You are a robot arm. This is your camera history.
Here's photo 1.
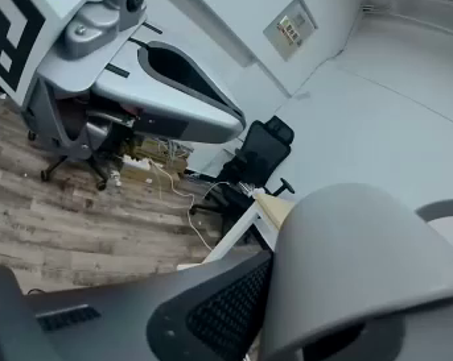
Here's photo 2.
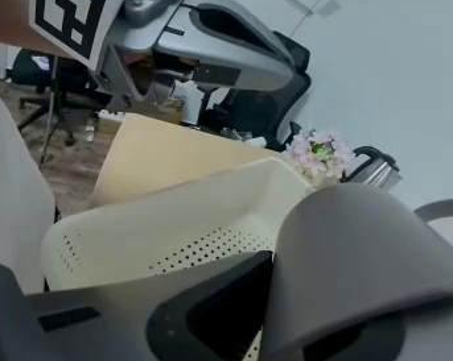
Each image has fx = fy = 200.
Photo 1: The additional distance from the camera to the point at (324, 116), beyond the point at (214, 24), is forty centimetres.
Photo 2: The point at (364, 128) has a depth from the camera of eighty centimetres.
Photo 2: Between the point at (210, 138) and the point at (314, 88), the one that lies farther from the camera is the point at (314, 88).
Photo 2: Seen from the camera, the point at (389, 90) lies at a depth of sixty-seven centimetres.
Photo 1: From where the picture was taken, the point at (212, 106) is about thirteen centimetres away.
